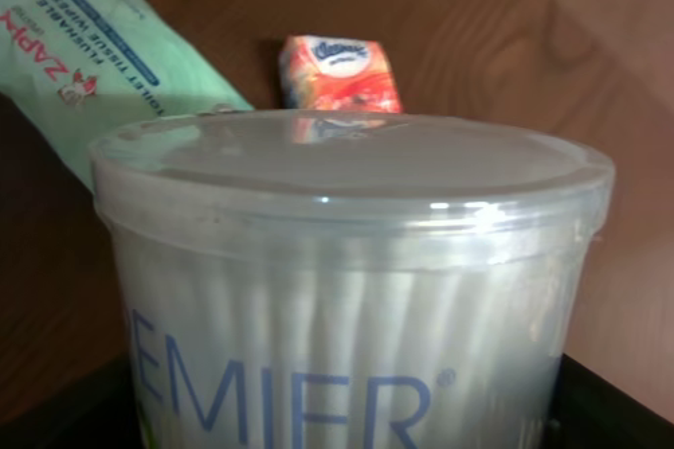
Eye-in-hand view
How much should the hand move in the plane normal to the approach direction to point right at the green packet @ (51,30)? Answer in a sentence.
Go 4.2 inches to the left and 2.4 inches up.

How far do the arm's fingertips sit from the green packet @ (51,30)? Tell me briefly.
Estimated at 6.3 inches.

